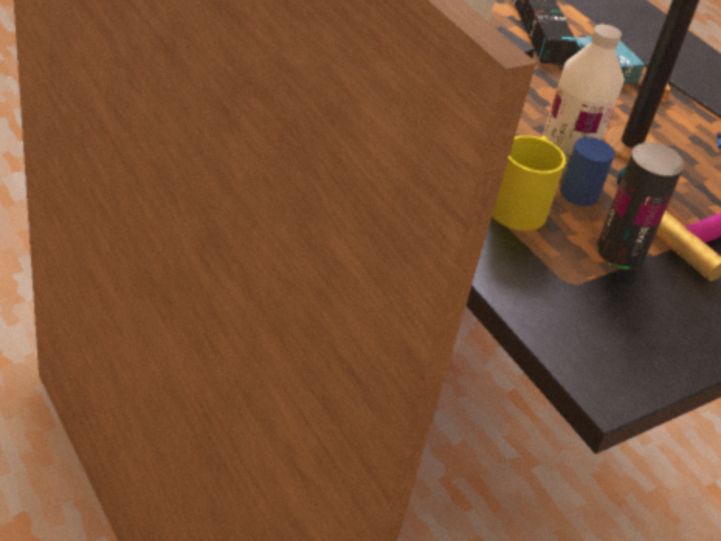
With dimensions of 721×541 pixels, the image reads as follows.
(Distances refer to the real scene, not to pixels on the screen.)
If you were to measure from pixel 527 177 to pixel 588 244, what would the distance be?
0.360 ft

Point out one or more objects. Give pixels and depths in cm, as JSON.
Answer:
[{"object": "mug", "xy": [529, 186], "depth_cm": 111.8}, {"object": "cylinder", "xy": [586, 171], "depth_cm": 117.4}]

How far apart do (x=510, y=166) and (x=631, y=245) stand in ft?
0.49

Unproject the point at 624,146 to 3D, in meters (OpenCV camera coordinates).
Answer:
(0.321, -0.151, 1.296)

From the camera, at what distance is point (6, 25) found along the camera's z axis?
8.583ft

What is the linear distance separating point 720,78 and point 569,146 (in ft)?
1.28

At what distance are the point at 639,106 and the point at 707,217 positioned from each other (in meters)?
0.16

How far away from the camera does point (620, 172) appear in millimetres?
1216

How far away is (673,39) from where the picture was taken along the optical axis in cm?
119.4

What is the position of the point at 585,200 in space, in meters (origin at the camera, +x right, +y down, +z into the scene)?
(0.253, -0.078, 1.200)

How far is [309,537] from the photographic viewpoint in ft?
3.12

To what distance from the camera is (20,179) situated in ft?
7.22

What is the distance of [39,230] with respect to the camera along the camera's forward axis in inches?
61.26

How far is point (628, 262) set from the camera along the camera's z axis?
112.2cm

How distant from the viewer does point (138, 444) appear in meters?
1.38
